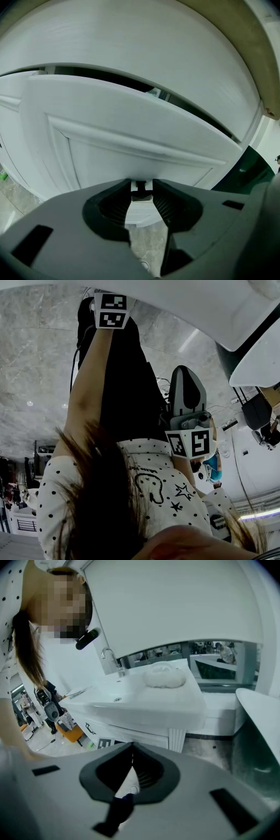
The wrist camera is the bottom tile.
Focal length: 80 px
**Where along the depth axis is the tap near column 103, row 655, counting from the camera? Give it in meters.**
Approx. 0.487 meters

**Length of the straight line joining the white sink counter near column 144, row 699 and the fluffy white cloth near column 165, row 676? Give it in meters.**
Approx. 0.120 meters

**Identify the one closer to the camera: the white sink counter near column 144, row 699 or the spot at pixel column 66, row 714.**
The white sink counter near column 144, row 699

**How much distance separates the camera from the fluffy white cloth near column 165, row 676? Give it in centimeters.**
Approx. 29.0 centimeters

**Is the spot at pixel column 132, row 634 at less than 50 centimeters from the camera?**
No

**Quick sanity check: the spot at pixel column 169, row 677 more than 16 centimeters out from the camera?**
Yes

